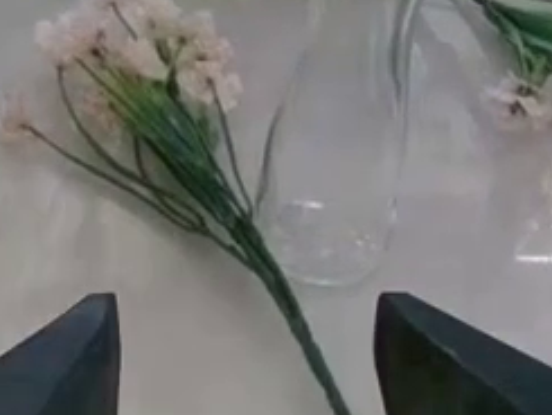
Farther one, the spot at pixel [181, 39] or the spot at pixel [289, 262]?
the spot at pixel [181, 39]

The spot at pixel [399, 312] and the spot at pixel [352, 380]: which is further from the camera?
the spot at pixel [352, 380]

The spot at pixel [523, 215] or the spot at pixel [244, 339]: which one is nearer the camera?
the spot at pixel [244, 339]

Find the depth of the spot at pixel [368, 80].
26.9 centimetres

